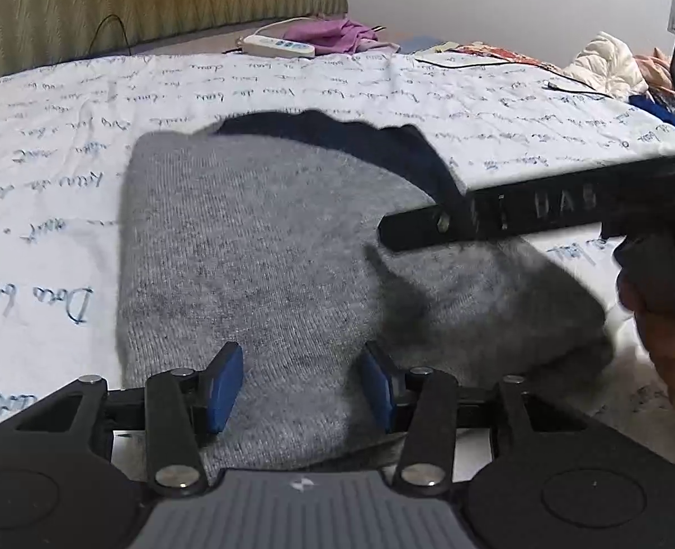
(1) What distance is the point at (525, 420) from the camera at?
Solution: 7.7 cm
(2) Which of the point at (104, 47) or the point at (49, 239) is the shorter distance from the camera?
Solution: the point at (49, 239)
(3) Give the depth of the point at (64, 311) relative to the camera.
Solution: 17.1 cm
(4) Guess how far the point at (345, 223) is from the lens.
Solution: 20.1 cm
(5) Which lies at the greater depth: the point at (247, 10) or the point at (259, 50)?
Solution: the point at (247, 10)
